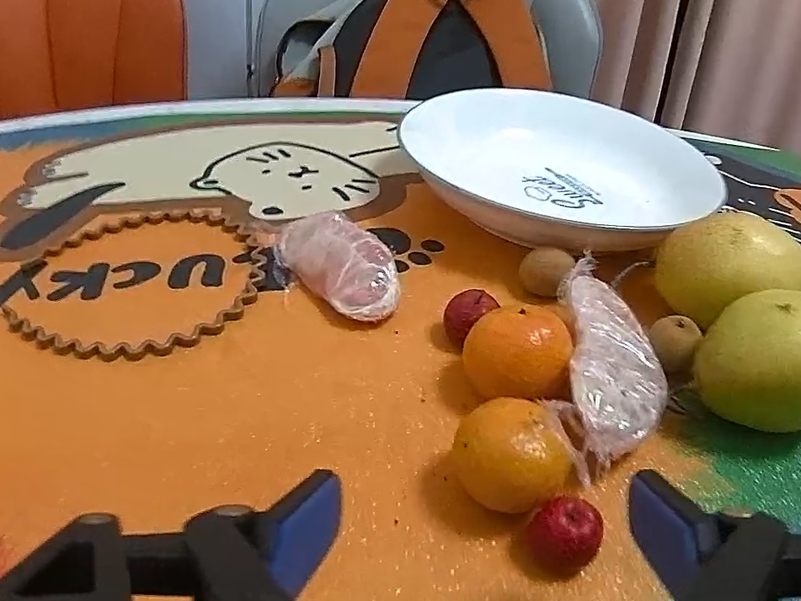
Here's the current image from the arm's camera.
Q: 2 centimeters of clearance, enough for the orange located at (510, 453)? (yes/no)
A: No
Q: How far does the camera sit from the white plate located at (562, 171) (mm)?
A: From where the picture was taken, the white plate located at (562, 171) is about 433 millimeters away.
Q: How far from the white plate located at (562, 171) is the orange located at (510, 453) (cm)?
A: In the real scene, the orange located at (510, 453) and the white plate located at (562, 171) are separated by 28.1 centimeters, point to point.
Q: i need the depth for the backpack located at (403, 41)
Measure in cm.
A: The z-distance from the camera to the backpack located at (403, 41) is 72.5 centimeters.
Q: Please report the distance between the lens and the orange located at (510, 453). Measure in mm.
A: Along the camera's viewing axis, the orange located at (510, 453) is 201 millimeters out.
